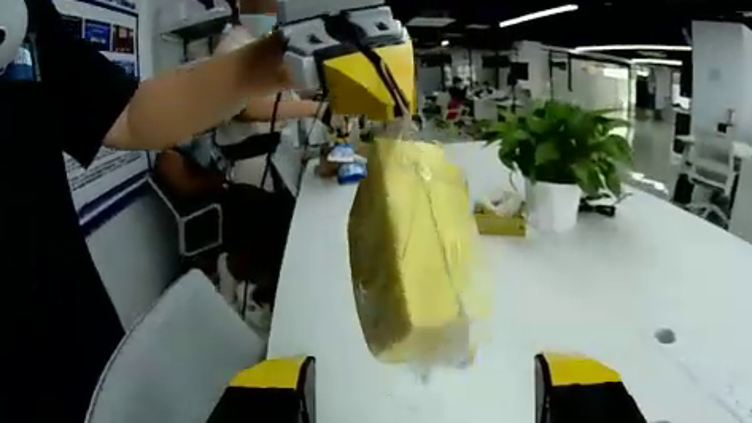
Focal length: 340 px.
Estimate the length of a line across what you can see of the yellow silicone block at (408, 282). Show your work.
Real span ≈ 8.5 cm
Opposite edges: (403, 359), (418, 142)
Span in pixels = √((418 - 403)² + (359 - 142)²) = 218 px
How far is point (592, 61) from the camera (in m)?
4.833
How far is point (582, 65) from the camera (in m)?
4.852
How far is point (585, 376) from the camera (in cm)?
8.3
